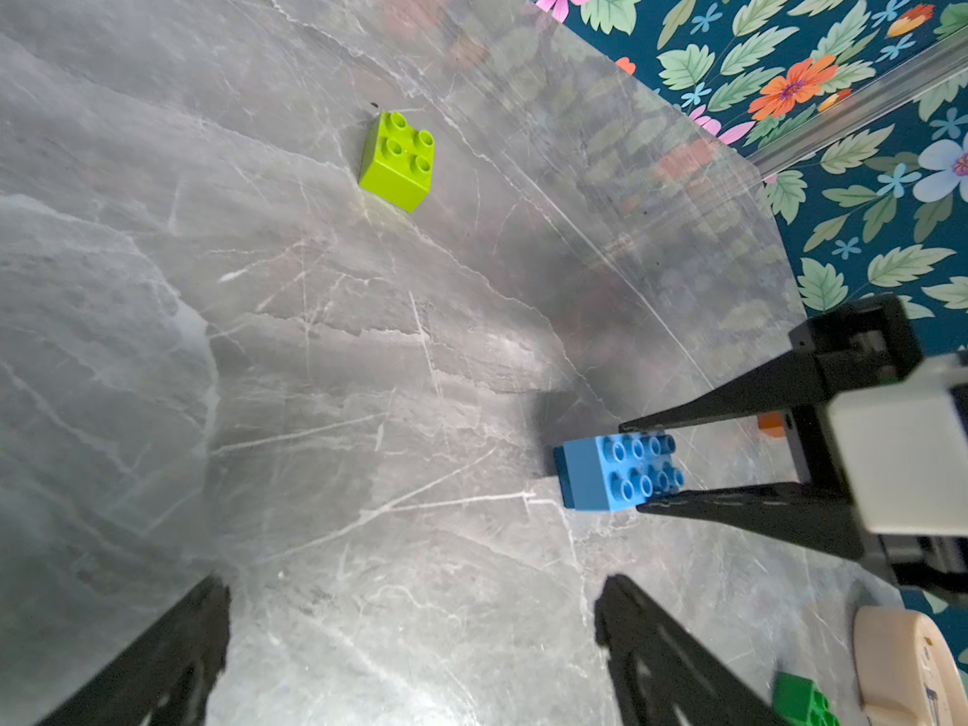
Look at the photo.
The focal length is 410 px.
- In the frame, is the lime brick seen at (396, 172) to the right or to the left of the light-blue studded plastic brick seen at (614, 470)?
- left
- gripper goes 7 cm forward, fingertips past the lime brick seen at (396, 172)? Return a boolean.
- false
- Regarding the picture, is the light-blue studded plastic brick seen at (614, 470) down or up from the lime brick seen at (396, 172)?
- down
